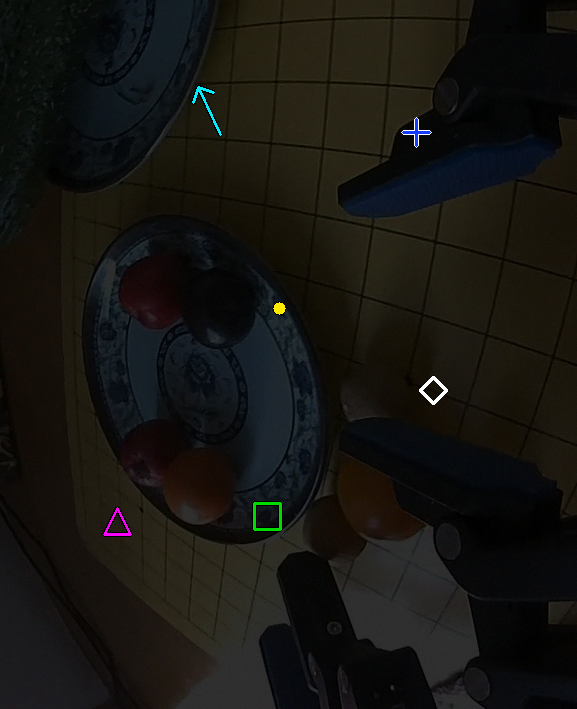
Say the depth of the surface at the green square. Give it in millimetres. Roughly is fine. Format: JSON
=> {"answer_mm": 204}
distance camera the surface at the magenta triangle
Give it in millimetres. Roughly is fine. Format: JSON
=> {"answer_mm": 305}
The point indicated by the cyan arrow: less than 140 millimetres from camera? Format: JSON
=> {"answer": false}
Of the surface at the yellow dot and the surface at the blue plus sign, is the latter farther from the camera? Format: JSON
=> {"answer": false}
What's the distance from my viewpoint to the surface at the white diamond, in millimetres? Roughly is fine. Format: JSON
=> {"answer_mm": 160}
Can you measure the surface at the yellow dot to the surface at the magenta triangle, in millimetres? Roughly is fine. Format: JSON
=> {"answer_mm": 210}
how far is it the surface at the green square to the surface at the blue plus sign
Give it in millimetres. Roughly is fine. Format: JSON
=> {"answer_mm": 163}
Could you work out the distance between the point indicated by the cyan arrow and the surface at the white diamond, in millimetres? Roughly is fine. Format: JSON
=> {"answer_mm": 148}
